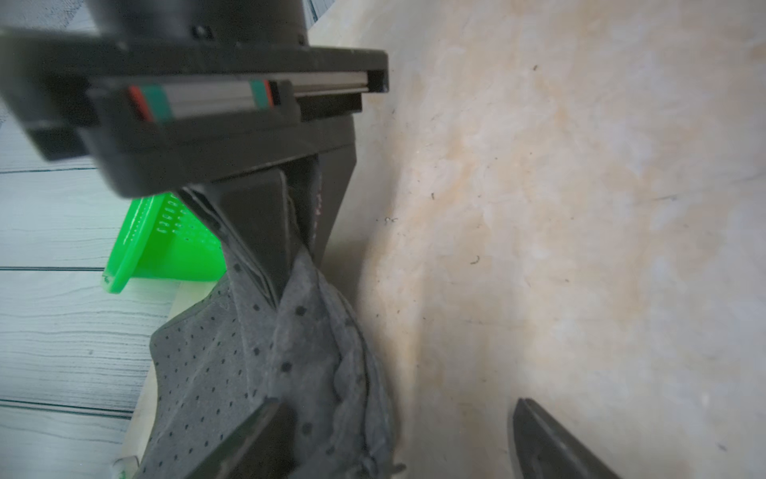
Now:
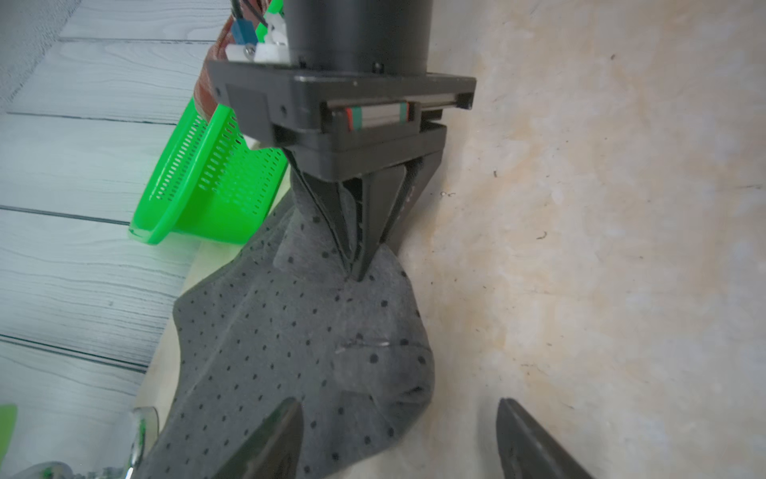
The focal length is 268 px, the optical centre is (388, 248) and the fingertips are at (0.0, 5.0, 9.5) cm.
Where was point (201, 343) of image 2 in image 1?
[176, 380]
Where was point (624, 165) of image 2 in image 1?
[548, 181]
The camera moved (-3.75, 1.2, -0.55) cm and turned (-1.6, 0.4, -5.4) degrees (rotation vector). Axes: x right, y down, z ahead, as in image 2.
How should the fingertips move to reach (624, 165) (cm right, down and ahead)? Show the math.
Same point in image 1: (548, 181)
Lens distortion: small
With the camera's turn undone = (548, 181) rotated by (1.6, -0.4, 5.4) degrees = (552, 189)
Parallax in x = 552 − 624 = -72 px
Pixels from centre = 552 − 388 = 164 px
Depth = (focal length × move right − pixels from centre × move ahead) / parallax = (268 × (-3.75) − 164 × (-0.55)) / (-72) = (-1005 − (-90.2)) / (-72) = -914.8 / (-72) = 12.7 cm
Right of the camera ≈ 11.2 cm
Down from the camera ≈ -3.7 cm
From the fingertips = (right, down, depth) − fingertips = (11.2, -3.7, 12.7) − (0.0, 5.0, 9.5) = (11.2, -8.7, 3.2) cm
Between the fingers? no
